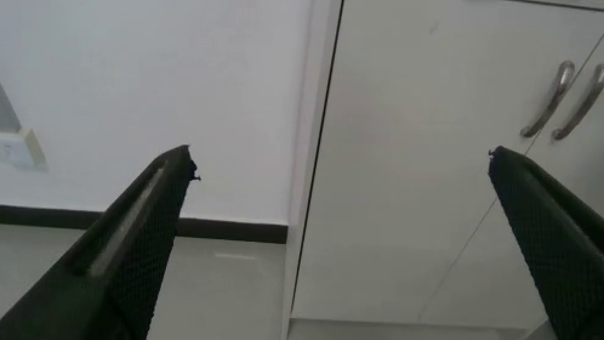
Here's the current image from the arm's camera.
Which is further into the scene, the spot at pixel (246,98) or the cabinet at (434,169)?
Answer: The spot at pixel (246,98).
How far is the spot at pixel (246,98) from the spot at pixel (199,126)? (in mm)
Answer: 128 mm.
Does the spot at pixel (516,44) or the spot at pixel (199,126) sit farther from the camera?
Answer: The spot at pixel (199,126).
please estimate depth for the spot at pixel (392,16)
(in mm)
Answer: 385 mm.
